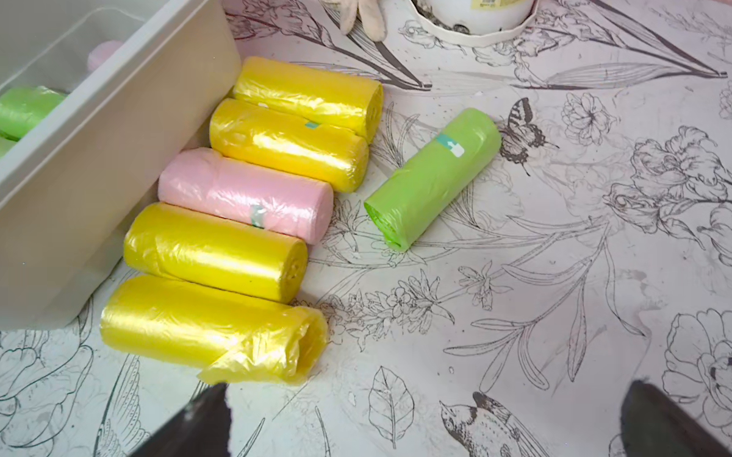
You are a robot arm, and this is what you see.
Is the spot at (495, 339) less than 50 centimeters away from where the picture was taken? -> Yes
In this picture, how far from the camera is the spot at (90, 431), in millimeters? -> Estimated at 338 millimeters.
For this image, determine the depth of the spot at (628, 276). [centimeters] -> 32.9 centimeters, roughly.
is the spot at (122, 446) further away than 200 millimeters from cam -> Yes
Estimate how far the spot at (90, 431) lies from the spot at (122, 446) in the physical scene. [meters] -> Roughly 0.027 meters in a straight line.
